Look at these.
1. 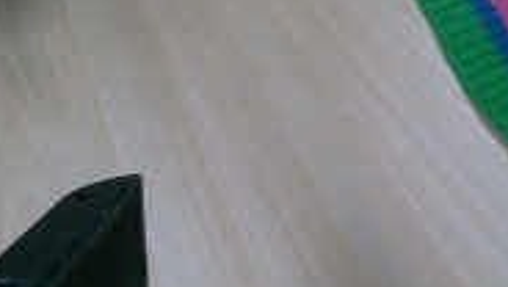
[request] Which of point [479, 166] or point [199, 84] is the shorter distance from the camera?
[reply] Point [479, 166]
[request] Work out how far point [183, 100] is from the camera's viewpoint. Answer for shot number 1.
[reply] 0.227 m
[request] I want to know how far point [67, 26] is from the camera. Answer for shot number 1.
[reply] 0.263 m
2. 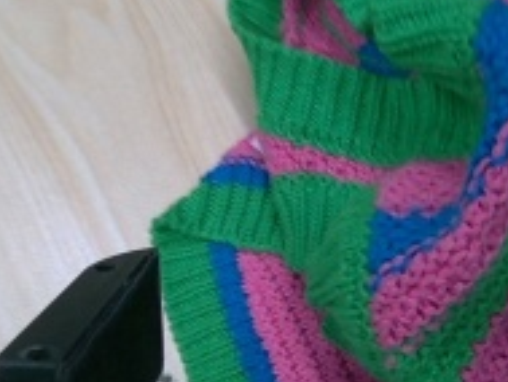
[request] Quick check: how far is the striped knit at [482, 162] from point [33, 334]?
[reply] 0.073 m
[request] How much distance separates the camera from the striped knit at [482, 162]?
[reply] 0.096 m
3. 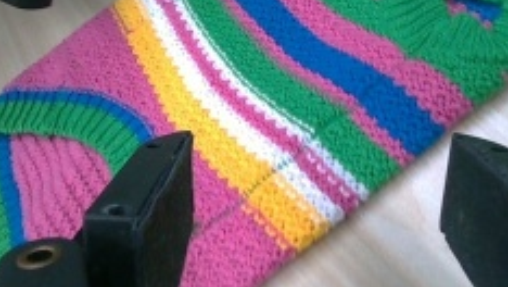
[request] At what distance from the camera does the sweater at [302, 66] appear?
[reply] 0.186 m
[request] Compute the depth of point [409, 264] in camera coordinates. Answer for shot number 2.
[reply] 0.099 m
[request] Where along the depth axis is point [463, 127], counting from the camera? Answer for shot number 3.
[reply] 0.161 m
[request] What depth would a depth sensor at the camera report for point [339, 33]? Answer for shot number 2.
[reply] 0.162 m
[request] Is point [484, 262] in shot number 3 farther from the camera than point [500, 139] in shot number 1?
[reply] No
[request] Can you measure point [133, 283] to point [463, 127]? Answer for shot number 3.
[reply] 0.131 m
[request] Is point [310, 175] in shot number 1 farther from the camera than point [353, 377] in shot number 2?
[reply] Yes
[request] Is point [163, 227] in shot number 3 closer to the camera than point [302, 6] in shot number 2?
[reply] Yes
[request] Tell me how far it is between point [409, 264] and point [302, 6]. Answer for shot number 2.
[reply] 0.094 m
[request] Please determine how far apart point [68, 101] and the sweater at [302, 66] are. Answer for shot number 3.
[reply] 0.110 m
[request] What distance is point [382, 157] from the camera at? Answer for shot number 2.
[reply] 0.143 m
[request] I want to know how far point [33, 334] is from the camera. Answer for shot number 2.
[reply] 0.070 m
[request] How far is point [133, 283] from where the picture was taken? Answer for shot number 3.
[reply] 0.070 m
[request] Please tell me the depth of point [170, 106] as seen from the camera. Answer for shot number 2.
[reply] 0.188 m
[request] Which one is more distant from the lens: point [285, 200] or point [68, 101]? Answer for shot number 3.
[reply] Point [68, 101]
